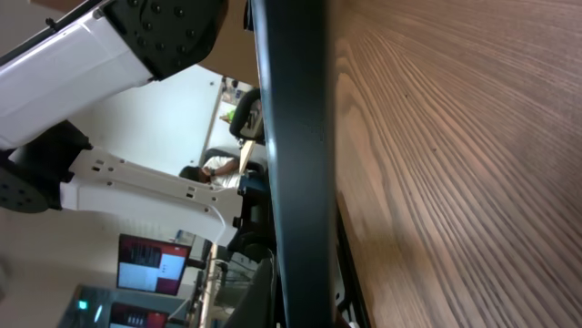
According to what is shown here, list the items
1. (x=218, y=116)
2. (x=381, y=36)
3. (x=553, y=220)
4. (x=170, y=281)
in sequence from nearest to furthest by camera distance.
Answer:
(x=553, y=220), (x=381, y=36), (x=170, y=281), (x=218, y=116)

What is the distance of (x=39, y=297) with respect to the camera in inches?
109.22

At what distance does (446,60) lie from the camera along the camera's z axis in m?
0.324

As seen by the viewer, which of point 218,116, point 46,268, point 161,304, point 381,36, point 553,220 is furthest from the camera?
point 46,268

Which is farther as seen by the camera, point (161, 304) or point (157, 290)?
point (161, 304)

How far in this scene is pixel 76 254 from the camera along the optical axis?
282.2cm

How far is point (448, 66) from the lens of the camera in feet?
1.045

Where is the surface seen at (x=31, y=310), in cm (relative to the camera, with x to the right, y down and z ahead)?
(-233.4, 133.6, 266.0)

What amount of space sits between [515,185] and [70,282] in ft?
12.436

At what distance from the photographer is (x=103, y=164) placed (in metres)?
0.328

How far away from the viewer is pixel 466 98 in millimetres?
286

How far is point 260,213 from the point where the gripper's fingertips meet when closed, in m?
0.289

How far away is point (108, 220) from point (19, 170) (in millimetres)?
2822

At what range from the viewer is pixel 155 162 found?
2445mm

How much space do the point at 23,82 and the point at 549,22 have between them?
405mm

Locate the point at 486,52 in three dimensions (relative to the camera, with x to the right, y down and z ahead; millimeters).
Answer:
(188, -104, 276)

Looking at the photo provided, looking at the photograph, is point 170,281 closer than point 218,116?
Yes

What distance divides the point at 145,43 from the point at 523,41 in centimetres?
29.7

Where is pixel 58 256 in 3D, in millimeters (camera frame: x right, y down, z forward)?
(-2206, 897, 2804)

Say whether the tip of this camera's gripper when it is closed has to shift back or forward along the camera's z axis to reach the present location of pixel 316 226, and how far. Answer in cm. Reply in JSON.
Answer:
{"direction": "back", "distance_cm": 5.6}

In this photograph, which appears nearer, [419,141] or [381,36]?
[419,141]

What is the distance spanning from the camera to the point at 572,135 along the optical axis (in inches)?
7.67

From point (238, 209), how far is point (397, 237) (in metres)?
0.192

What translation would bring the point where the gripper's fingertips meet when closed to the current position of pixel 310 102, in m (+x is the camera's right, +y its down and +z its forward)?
(0.003, -0.041, -0.063)

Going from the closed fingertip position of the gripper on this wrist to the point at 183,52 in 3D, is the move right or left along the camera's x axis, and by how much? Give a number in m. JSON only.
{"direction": "left", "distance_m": 0.071}

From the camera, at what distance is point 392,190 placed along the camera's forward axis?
1.170 feet

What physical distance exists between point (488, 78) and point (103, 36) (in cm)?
31.4
